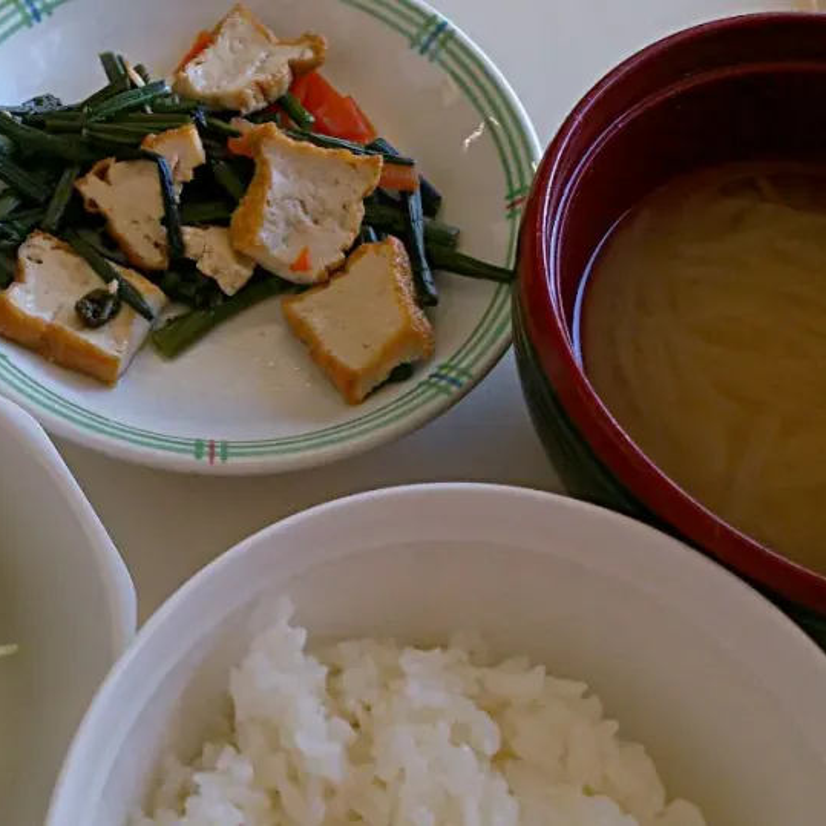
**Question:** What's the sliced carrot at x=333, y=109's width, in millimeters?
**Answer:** 11 millimeters.

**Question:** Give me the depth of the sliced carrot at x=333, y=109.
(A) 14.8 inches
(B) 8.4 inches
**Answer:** (A) 14.8 inches

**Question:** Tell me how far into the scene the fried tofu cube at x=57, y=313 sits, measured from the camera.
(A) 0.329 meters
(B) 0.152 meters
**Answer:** (A) 0.329 meters

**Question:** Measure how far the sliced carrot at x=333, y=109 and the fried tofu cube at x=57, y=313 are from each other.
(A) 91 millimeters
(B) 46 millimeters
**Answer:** (A) 91 millimeters

